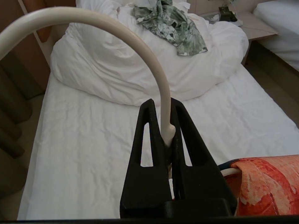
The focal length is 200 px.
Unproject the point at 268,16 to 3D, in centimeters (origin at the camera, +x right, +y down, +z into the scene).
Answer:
(98.5, -79.9, 169.8)

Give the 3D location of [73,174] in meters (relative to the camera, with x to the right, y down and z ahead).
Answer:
(-0.313, 0.257, 0.811)

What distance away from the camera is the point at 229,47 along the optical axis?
112.5cm

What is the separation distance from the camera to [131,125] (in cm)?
96.9

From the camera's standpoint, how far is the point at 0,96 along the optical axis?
4.942 feet

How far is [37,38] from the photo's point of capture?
4.259ft

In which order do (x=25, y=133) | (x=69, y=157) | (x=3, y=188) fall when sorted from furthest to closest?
(x=25, y=133) → (x=3, y=188) → (x=69, y=157)

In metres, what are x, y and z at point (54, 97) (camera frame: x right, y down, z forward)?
(-0.547, -0.082, 1.142)

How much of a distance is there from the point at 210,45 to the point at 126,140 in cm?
63.5

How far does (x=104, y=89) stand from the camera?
1052 millimetres

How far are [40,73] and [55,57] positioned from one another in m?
0.748

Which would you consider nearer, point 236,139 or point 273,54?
point 236,139

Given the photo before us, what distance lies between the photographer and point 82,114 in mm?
1040

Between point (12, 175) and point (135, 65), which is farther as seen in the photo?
point (12, 175)

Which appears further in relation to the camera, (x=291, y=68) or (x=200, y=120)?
(x=291, y=68)

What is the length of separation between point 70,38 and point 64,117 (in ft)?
1.443

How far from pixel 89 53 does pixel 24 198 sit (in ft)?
2.365

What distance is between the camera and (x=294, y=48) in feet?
4.972

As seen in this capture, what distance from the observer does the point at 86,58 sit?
105.0 cm

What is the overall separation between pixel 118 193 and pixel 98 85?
563 millimetres

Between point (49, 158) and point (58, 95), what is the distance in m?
0.429

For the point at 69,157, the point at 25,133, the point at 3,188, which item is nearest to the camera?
the point at 69,157

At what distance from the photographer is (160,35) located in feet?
2.964
